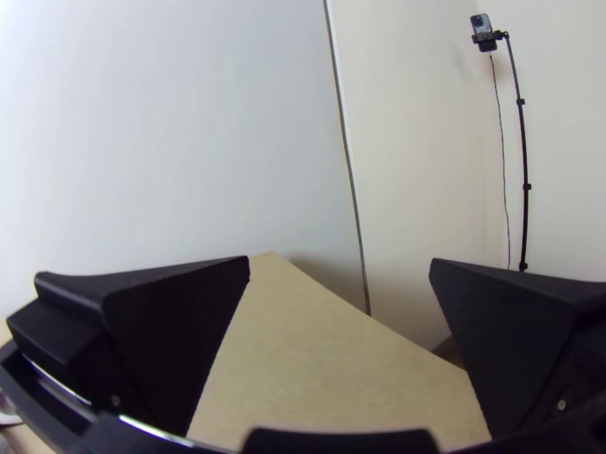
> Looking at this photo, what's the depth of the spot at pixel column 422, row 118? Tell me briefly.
Looks like 80.6 centimetres.
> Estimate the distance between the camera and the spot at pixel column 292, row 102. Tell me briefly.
Looks like 62.9 centimetres.
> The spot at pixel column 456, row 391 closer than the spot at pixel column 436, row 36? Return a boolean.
true
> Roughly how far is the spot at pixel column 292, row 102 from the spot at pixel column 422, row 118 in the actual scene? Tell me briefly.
It's about 44.1 centimetres.
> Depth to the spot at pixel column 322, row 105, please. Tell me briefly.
66.3 centimetres from the camera.
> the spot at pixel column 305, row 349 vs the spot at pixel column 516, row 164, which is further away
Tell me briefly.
It's the spot at pixel column 516, row 164.
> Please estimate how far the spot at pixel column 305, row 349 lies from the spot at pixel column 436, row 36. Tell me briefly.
That's roughly 104.7 centimetres.
